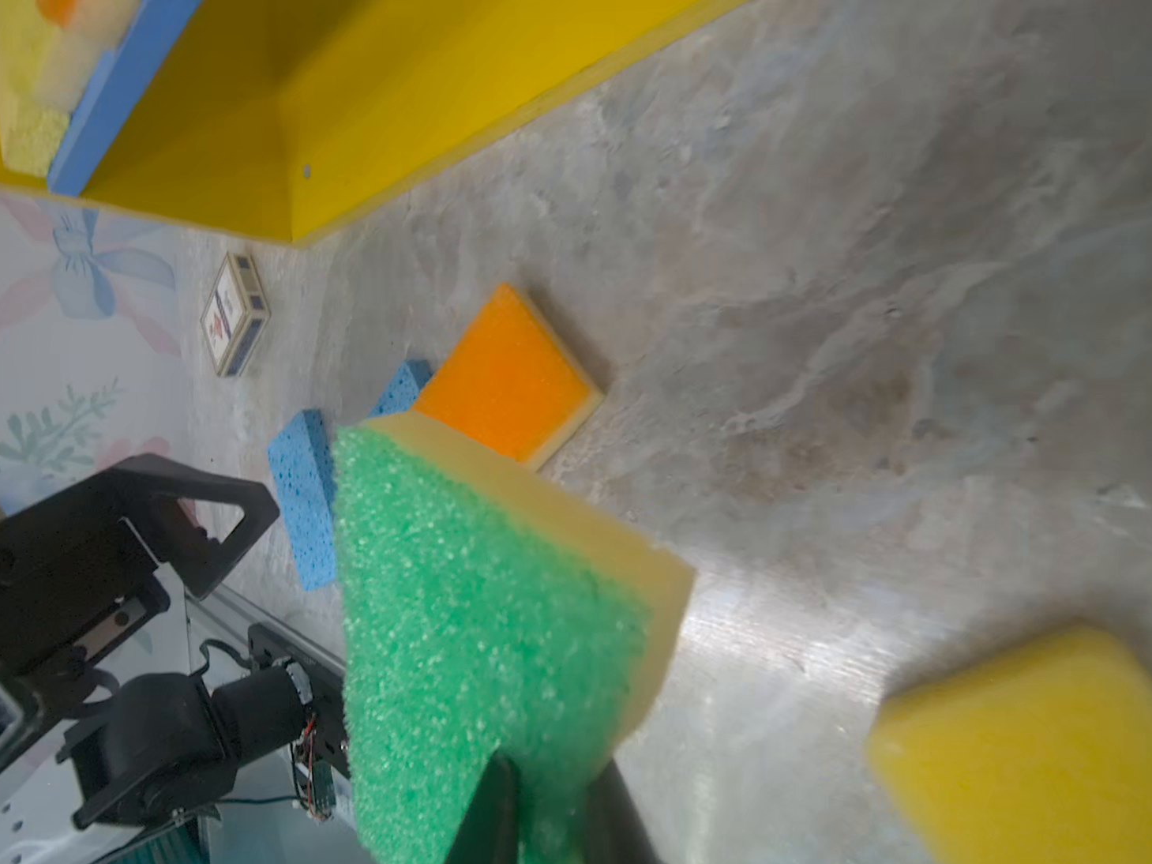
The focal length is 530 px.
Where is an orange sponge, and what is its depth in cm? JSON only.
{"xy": [514, 392], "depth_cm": 24.7}
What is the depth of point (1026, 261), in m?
0.150
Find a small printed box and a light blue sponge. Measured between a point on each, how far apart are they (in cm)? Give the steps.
Small printed box: at (235, 317), depth ≈ 44.1 cm
Light blue sponge: at (298, 452), depth ≈ 40.5 cm
Difference across the image ≈ 12.7 cm
Depth difference = 44.1 - 40.5 = 3.6 cm
Distance = sqrt(difference across the image^2 + depth difference^2) = sqrt(12.7^2 + 3.6^2) = 13.2 cm
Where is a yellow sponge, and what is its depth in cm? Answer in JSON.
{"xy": [1082, 817], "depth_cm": 13.7}
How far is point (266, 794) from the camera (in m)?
0.554
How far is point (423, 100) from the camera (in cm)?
28.1
